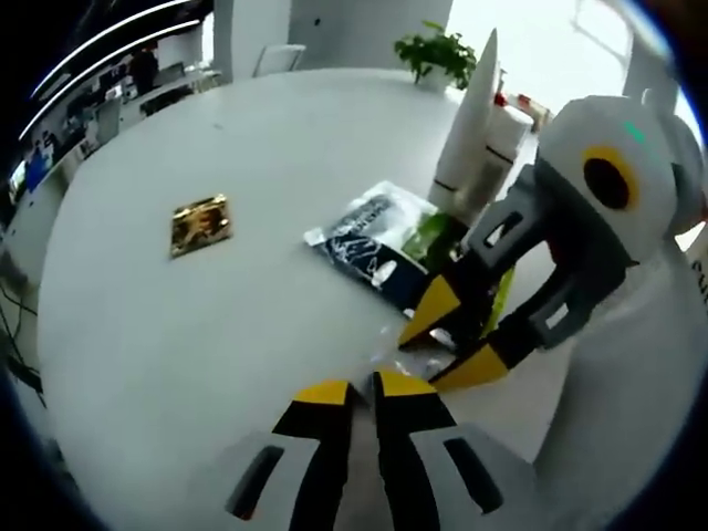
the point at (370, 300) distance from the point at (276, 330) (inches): 2.5
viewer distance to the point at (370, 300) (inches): 6.1
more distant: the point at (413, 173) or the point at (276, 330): point at (413, 173)
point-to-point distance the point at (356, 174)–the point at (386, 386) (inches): 8.6
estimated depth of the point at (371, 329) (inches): 5.7
